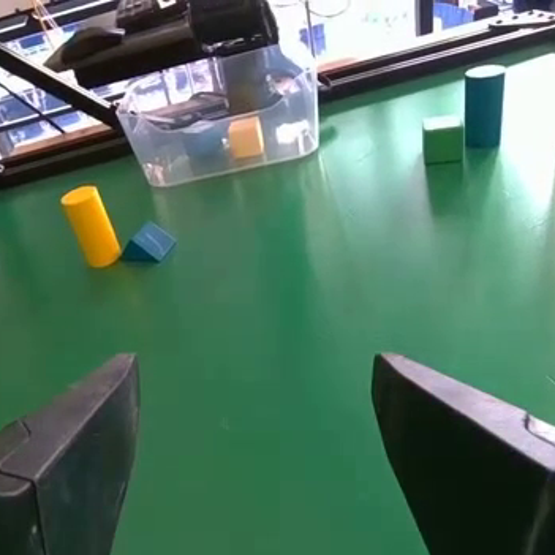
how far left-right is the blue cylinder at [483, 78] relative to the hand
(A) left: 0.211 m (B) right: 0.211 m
B
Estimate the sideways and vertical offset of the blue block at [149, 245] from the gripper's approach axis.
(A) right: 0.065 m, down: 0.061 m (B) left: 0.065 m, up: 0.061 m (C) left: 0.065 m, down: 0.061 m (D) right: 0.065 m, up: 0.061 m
C
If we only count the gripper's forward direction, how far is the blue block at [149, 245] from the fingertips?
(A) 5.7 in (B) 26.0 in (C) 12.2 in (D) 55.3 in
C
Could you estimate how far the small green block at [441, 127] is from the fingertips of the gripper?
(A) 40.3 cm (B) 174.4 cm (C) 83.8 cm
A
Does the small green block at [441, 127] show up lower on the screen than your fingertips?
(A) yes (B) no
B
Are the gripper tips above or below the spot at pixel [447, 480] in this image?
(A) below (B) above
B
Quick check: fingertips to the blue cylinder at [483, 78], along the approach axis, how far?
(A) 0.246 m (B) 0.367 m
B
